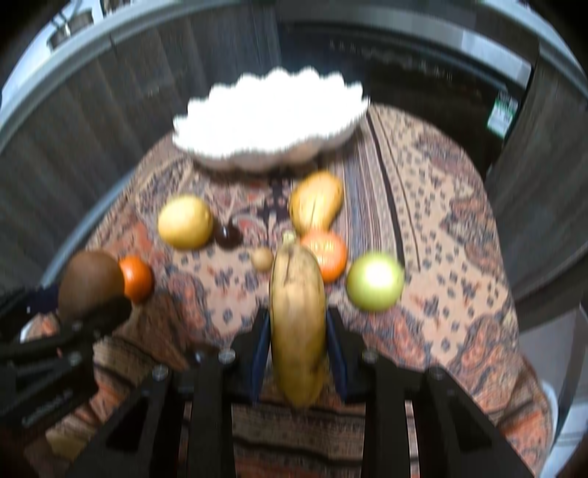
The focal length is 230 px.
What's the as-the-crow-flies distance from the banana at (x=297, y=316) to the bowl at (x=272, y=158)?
Around 17.9 cm.

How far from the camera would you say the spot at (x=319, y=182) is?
Around 21.7 cm.

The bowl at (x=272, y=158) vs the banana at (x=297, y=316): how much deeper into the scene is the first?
Around 12.2 cm.

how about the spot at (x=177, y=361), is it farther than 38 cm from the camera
Nope.

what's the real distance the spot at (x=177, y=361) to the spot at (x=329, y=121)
Around 36.5 cm.

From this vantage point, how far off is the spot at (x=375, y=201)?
Around 24.3 cm.

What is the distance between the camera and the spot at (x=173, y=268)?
Around 21.9 cm.

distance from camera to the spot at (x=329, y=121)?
Around 30.6 cm.

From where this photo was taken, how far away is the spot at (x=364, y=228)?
Around 22.7 cm.

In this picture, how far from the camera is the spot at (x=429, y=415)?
Around 4.7 cm.

